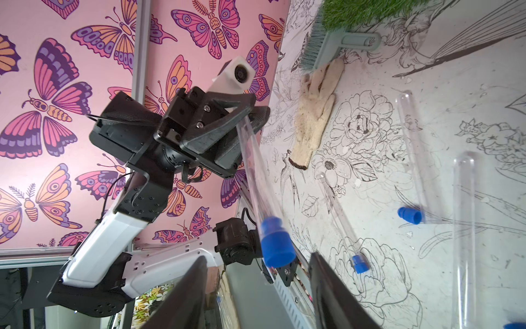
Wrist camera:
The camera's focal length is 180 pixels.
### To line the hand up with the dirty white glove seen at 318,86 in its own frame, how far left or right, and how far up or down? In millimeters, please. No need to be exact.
Shift 117 millimeters right and 48 millimeters up.

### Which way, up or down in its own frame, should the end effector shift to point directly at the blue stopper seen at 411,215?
You'd move down.

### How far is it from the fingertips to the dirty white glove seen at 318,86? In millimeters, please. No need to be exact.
About 356 millimeters straight-line.

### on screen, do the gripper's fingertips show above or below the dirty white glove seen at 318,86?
The gripper's fingertips appear below the dirty white glove seen at 318,86 in the shot.

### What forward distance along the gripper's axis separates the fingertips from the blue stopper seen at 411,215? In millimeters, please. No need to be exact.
Close to 100 millimeters.

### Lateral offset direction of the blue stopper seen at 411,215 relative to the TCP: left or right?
Looks like right.

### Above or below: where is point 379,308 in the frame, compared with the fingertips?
In the frame, point 379,308 is below the fingertips.

